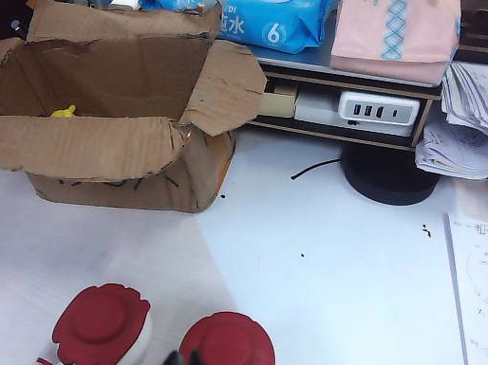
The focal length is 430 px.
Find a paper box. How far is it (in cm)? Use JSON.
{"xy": [99, 149], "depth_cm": 33.9}
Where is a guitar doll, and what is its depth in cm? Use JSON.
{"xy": [229, 357], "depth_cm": 26.9}
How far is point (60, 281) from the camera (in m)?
0.40
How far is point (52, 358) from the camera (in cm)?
34.7
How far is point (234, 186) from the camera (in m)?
0.48
